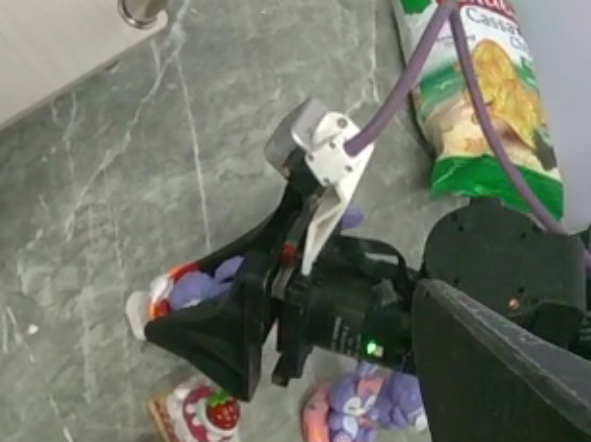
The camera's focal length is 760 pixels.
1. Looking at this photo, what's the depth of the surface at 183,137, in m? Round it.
It's about 0.59 meters away.
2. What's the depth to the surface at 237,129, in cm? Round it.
About 63 centimeters.
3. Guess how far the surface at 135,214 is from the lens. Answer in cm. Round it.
Approximately 55 centimeters.
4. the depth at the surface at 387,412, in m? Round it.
About 0.59 meters.
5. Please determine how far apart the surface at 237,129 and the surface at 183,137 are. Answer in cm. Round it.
5 centimeters or so.
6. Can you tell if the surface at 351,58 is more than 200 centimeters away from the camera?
No
